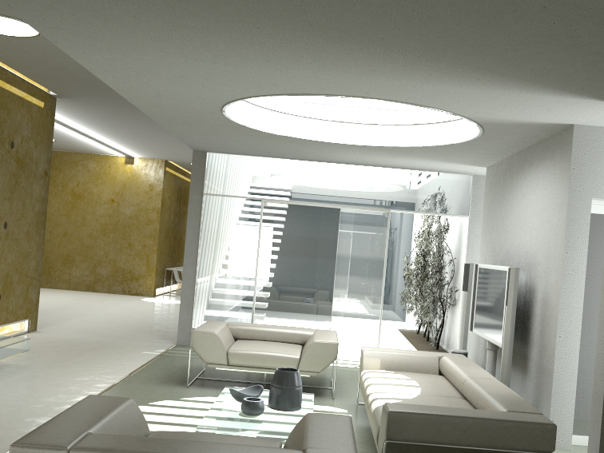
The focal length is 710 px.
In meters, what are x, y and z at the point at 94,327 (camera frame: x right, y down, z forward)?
(-3.15, 1.55, 10.89)

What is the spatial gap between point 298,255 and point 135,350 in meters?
2.49

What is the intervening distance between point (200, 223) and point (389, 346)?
12.4ft

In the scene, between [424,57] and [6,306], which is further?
[6,306]

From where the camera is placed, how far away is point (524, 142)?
6.92 meters

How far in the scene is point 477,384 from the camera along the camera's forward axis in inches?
204

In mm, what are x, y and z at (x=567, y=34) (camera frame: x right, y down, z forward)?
(1375, -993, 3640)

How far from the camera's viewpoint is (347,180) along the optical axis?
32.3ft

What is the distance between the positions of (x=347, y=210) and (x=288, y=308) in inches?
62.4

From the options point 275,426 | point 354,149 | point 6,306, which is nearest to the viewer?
point 275,426

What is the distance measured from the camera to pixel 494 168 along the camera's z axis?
8.55 m

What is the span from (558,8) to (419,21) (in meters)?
0.70

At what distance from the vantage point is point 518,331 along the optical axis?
687 centimetres

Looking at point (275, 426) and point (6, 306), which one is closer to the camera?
point (275, 426)

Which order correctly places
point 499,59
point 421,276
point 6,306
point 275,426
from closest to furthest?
point 499,59 → point 275,426 → point 6,306 → point 421,276

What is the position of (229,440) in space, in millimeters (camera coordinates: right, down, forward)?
(-385, 1143, 3771)

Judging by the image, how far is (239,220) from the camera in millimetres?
9876

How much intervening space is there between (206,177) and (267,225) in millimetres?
1074

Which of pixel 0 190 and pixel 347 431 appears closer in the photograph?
pixel 347 431

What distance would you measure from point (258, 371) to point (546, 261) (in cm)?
297

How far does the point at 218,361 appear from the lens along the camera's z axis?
707 cm

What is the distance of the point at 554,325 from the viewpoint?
5.86m

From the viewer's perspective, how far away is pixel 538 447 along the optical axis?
409 cm
